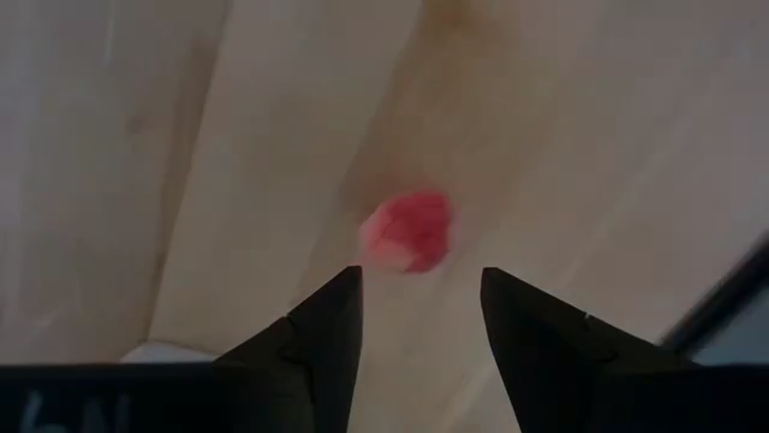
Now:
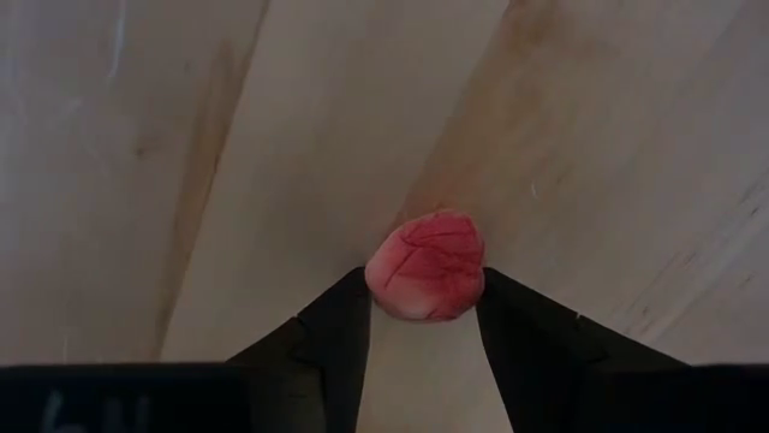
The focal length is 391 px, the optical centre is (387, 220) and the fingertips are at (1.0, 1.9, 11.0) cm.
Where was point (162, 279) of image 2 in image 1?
[156, 228]
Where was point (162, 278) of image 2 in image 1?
[155, 227]
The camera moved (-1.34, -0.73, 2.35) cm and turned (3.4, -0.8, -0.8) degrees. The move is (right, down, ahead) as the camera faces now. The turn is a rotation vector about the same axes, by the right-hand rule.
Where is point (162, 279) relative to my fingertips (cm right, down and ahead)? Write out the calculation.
Match in image 1: (156, 228)
Lens distortion: small
With the camera's turn undone = (156, 228) rotated by (-3.4, 0.8, 0.8) degrees = (162, 248)
Parallax in y = 248 - 279 = -31 px
Pixels from centre = 248 - 220 = 28 px
Depth = (focal length * move down - pixels from centre * move ahead) / parallax = (391 * (-0.73) - 28 * 2.35) / (-31) = (-285.43 - 65.8) / (-31) = -351.23 / (-31) = 11.3 cm
Right of the camera = (x - centre x) * depth / focal length = (162 - 387) * 11.3 / 391 = -6.5 cm
Down from the camera = (y - centre y) * depth / focal length = (279 - 220) * 11.3 / 391 = 1.7 cm
Offset = (right, down, depth) - fingertips = (-6.5, 1.7, 11.3) - (1.0, 1.9, 11.0) = (-7.5, -0.2, 0.3) cm
Between the fingers? no
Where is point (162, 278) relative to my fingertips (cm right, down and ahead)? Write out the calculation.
Match in image 1: (155, 227)
Lens distortion: small
With the camera's turn undone = (155, 227) rotated by (-3.4, 0.8, 0.8) degrees = (162, 247)
Parallax in y = 247 - 278 = -31 px
Pixels from centre = 247 - 220 = 27 px
Depth = (focal length * move down - pixels from centre * move ahead) / parallax = (391 * (-0.73) - 27 * 2.35) / (-31) = (-285.43 - 63.45) / (-31) = -348.88 / (-31) = 11.3 cm
Right of the camera = (x - centre x) * depth / focal length = (162 - 387) * 11.3 / 391 = -6.5 cm
Down from the camera = (y - centre y) * depth / focal length = (278 - 220) * 11.3 / 391 = 1.7 cm
Offset = (right, down, depth) - fingertips = (-6.5, 1.7, 11.3) - (1.0, 1.9, 11.0) = (-7.5, -0.2, 0.3) cm
Between the fingers? no
